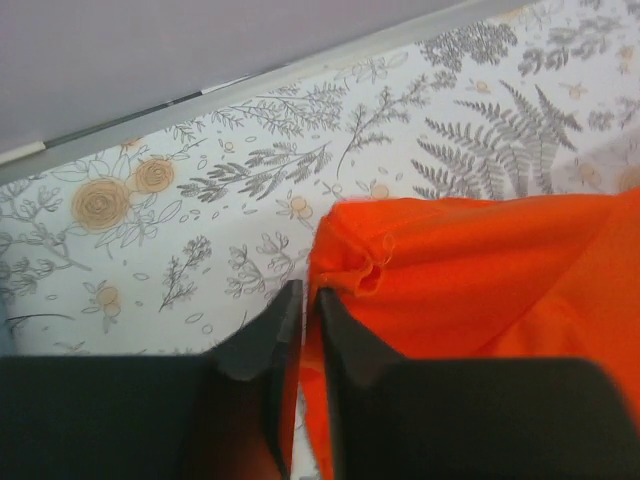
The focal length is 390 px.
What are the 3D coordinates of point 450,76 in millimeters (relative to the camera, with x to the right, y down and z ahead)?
(108, -131, 305)

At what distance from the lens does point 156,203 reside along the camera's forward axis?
0.270 meters

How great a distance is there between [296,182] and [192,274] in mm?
94

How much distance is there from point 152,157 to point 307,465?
0.228 meters

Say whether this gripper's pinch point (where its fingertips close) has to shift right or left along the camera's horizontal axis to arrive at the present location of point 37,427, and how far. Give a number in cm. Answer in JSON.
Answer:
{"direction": "left", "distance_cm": 2.0}

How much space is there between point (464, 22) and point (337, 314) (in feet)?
1.040

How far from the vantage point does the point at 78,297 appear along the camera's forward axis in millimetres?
251

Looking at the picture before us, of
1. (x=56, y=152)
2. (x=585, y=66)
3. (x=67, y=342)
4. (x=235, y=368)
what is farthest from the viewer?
(x=585, y=66)

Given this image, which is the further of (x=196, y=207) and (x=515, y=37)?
(x=515, y=37)

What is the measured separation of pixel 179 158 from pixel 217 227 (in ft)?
0.199

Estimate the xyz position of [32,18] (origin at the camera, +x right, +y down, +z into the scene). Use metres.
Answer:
(-0.154, -0.124, 0.213)

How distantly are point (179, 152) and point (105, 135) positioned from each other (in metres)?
0.060

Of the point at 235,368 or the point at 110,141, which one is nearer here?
the point at 235,368

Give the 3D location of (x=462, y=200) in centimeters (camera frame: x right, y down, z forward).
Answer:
(10.2, -2.9, 26.6)

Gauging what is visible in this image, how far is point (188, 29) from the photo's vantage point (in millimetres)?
257

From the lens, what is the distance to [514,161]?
28.5 centimetres

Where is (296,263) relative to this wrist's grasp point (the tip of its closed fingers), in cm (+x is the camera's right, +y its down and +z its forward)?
(-0.9, -0.5, 11.1)

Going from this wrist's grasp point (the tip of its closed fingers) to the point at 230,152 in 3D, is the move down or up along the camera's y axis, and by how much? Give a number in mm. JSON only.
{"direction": "up", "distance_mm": 84}

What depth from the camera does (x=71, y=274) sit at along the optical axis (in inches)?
10.04

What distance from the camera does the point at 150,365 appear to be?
33 mm

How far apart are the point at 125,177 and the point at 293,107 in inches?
5.18

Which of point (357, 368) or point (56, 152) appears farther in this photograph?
point (56, 152)

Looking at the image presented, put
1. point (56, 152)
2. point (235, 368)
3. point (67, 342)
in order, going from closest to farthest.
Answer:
point (235, 368) → point (67, 342) → point (56, 152)

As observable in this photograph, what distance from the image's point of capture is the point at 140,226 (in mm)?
265

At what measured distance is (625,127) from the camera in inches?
11.62

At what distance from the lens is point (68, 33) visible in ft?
0.749

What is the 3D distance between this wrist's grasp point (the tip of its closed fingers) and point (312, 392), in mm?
107
